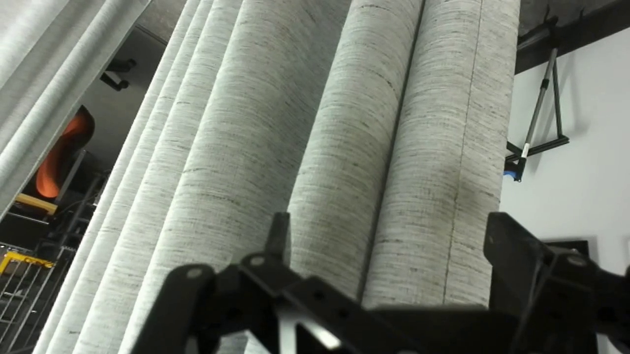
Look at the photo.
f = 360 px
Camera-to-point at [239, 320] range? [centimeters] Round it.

12

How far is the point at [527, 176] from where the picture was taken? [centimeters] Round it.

161

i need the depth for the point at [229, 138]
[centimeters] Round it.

25

